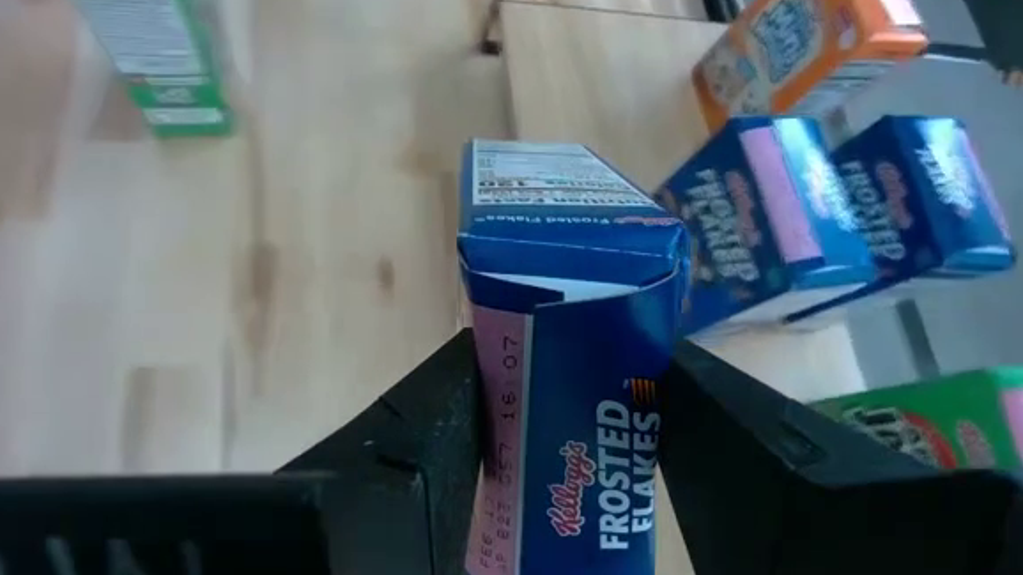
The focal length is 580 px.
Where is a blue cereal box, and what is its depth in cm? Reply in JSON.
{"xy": [572, 352], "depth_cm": 8.7}
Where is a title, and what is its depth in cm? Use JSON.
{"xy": [625, 450], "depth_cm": 9.2}
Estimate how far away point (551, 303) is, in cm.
8.6
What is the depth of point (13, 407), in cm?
26.6
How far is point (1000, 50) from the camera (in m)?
1.984
